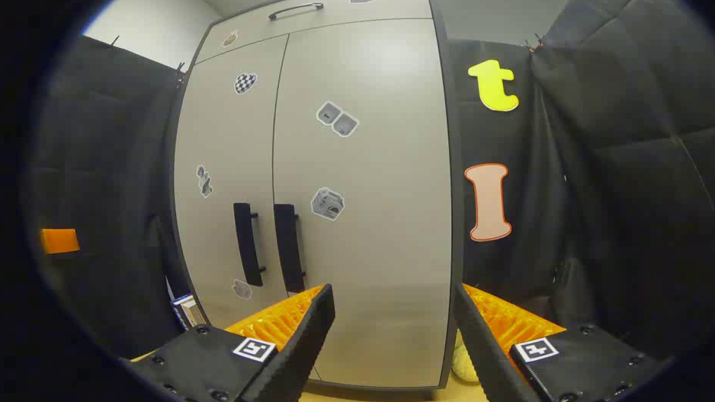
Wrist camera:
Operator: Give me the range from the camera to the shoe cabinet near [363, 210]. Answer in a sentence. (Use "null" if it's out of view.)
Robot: The camera is 326 mm from the shoe cabinet near [363, 210].
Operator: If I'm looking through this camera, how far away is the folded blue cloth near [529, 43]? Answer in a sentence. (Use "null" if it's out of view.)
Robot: null
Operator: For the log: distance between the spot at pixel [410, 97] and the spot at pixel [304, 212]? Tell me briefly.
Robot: Straight line: 236 mm.
